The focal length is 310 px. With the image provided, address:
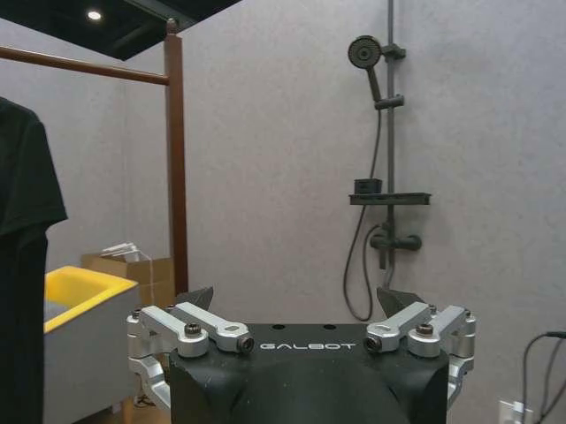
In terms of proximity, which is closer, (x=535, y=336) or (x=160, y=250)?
(x=535, y=336)

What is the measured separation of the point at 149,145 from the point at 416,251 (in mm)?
1721

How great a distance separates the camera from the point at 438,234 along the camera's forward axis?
3.369 ft

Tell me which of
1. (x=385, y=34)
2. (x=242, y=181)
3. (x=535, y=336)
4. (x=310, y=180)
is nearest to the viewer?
(x=535, y=336)

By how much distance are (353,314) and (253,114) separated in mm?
1009

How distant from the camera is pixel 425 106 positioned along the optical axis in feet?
3.42

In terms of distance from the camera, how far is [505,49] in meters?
0.91

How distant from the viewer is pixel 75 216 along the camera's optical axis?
1.90 metres

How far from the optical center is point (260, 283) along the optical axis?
1.49m

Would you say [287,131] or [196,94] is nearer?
[287,131]

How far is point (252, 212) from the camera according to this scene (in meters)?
1.51

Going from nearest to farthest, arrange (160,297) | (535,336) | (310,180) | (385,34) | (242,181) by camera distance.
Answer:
1. (535,336)
2. (385,34)
3. (310,180)
4. (242,181)
5. (160,297)

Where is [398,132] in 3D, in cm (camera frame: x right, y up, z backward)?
(41.8, 24.0, -110.0)

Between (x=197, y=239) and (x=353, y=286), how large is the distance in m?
0.95

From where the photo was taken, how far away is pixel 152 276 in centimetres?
179.3

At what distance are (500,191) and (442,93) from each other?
36.4 cm

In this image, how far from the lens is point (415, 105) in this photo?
1063mm

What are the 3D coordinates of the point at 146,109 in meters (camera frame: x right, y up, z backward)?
(-0.898, 0.596, -2.022)

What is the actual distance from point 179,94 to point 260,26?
95.7 cm

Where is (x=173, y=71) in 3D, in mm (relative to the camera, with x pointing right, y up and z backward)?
(-251, 295, -708)

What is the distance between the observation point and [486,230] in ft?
3.09

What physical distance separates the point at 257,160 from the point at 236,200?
243 mm
